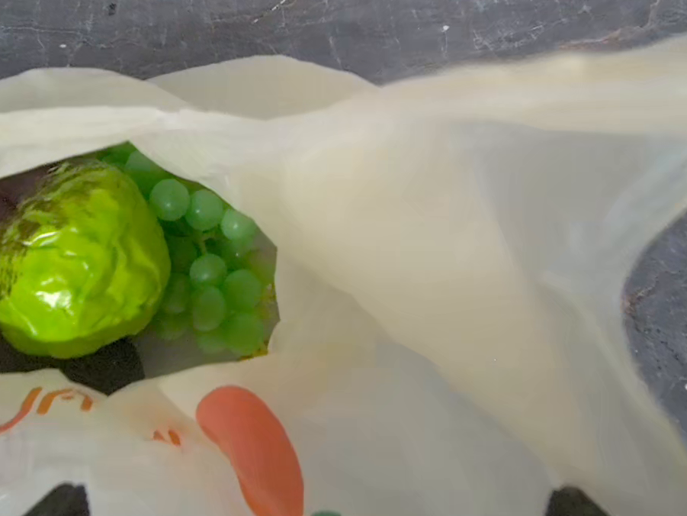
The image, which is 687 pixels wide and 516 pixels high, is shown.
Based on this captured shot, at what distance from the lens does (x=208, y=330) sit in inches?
9.57

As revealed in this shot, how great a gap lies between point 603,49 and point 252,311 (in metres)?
0.304

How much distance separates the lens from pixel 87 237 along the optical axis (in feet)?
0.606

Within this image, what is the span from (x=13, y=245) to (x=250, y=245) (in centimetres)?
10.4

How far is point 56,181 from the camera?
19.3 cm

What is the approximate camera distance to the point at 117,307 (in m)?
0.195

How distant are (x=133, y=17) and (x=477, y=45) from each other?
0.232m

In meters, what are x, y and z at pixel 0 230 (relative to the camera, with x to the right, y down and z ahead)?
(-0.129, -0.010, 0.186)

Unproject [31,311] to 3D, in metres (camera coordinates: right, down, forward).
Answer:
(-0.113, 0.018, 0.183)

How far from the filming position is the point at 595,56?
1.182 feet

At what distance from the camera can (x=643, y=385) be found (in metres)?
0.313

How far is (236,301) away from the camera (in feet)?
0.806

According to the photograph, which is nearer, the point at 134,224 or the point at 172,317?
the point at 134,224

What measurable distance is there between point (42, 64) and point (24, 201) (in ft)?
0.526

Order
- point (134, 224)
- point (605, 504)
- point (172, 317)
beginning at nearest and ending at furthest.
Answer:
point (134, 224) < point (172, 317) < point (605, 504)

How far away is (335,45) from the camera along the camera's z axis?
0.333 m
